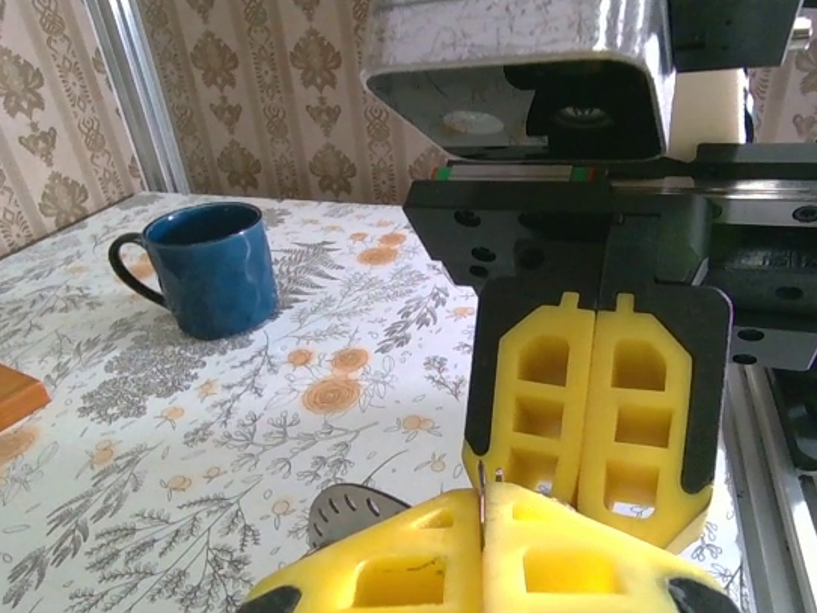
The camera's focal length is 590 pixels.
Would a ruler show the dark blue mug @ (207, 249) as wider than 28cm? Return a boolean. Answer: false
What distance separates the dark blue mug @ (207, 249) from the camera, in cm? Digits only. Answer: 42.1
